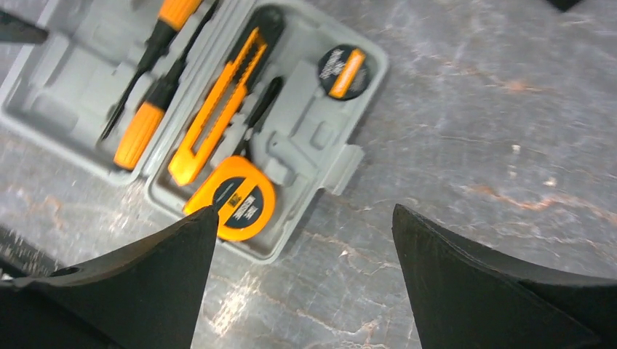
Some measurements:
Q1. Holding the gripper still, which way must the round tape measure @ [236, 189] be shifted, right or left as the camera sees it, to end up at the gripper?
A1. right

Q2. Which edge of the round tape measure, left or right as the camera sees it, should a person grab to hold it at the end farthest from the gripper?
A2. left

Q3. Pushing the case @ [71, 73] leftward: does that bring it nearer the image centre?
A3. no

